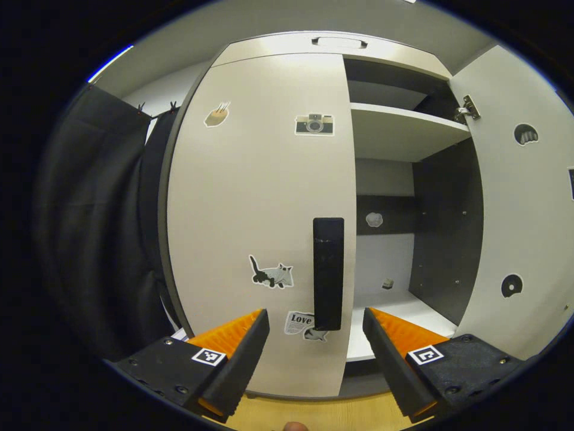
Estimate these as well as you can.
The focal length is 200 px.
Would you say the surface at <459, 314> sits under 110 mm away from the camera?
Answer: No.
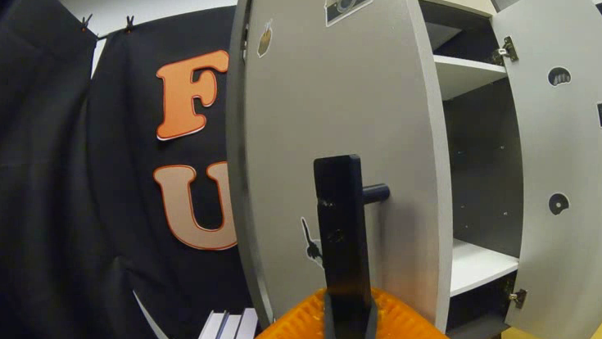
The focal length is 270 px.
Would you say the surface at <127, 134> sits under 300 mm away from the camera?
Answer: Yes.
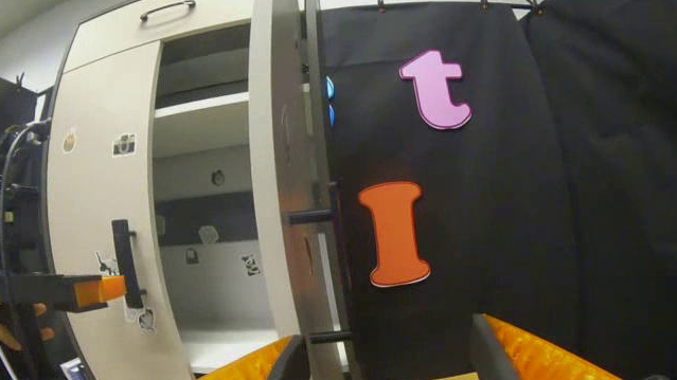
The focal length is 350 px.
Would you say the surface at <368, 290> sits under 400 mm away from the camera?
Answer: No.
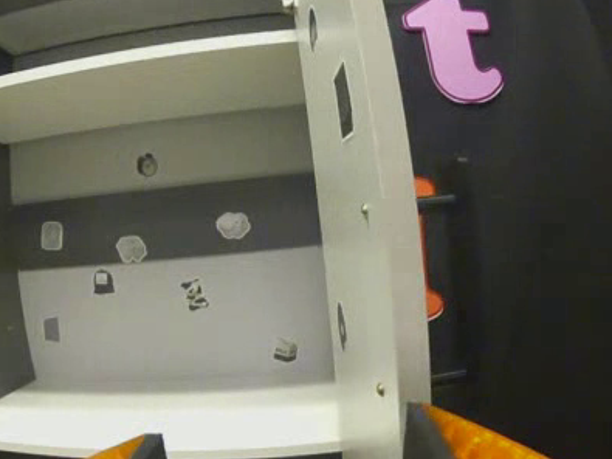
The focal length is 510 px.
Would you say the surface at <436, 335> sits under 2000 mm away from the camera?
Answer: Yes.
